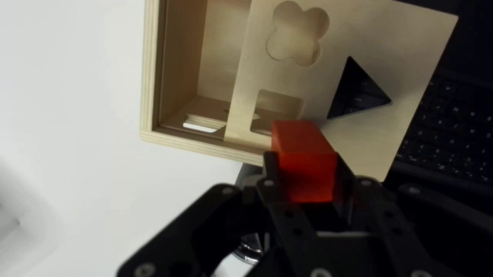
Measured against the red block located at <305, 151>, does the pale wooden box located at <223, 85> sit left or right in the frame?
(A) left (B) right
A
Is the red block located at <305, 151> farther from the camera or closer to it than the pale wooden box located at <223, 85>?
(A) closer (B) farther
A
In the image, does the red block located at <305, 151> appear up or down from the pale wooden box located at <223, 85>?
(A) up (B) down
B
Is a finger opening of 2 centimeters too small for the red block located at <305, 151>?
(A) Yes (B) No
A
